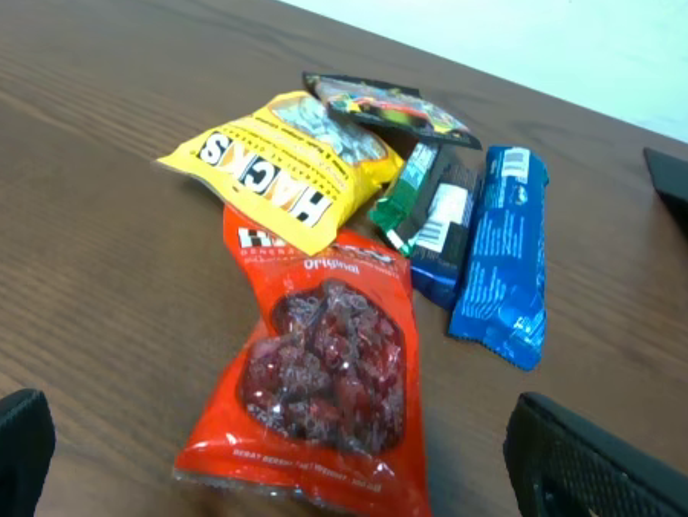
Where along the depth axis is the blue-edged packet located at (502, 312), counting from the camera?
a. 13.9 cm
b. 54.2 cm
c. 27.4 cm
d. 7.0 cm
c. 27.4 cm
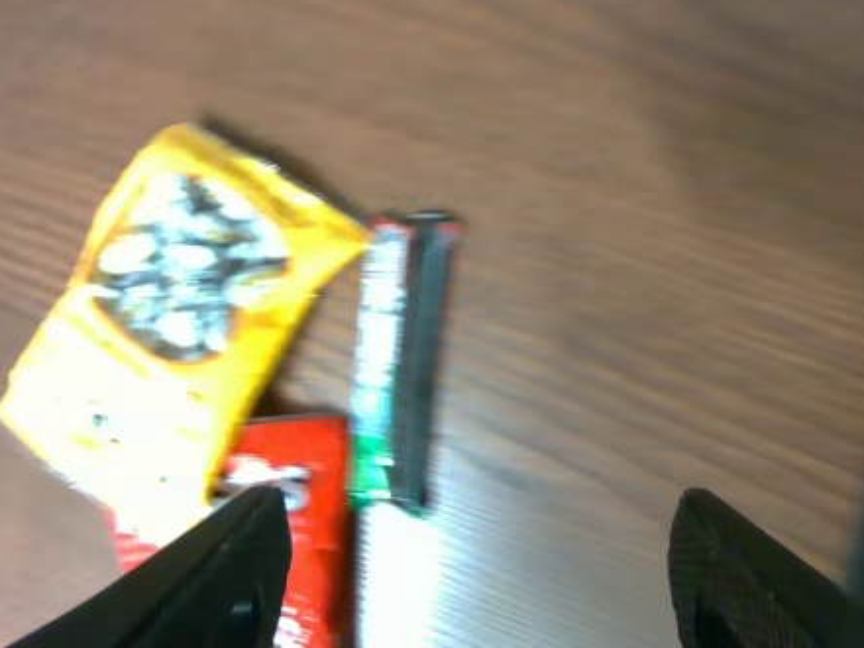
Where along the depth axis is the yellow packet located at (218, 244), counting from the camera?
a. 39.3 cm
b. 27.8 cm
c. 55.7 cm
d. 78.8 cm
b. 27.8 cm
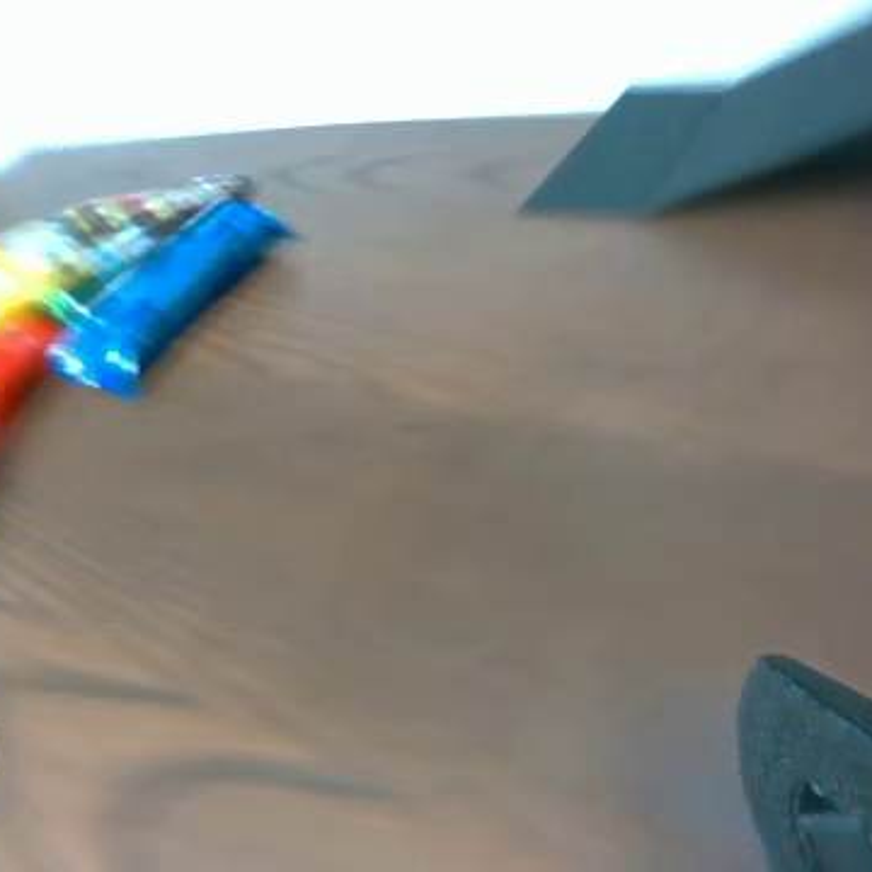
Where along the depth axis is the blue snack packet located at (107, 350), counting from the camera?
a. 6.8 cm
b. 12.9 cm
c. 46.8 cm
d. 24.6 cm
c. 46.8 cm
